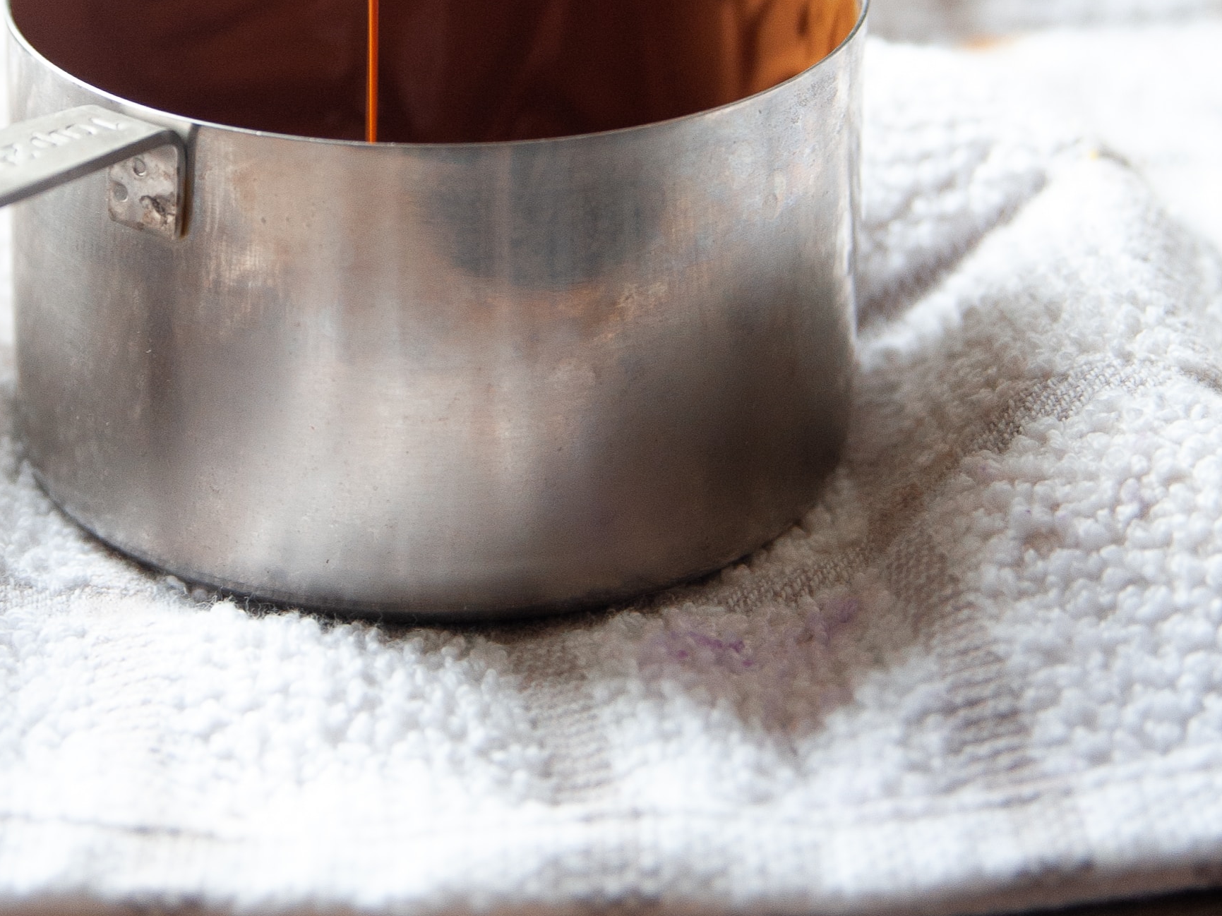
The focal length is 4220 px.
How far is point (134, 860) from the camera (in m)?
0.362
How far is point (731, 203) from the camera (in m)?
0.388
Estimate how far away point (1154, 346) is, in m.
0.417
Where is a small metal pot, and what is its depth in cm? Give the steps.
Position in the image: (446, 339)
Endpoints: (22, 362), (853, 315)
Size in pixels = sqrt((853 - 22)^2 + (362 - 315)^2) = 832 px
Physical size: about 7.6 cm
Depth = focal length * physical size / size in pixels = 4220 * 7.6 / 832 = 38.5 cm
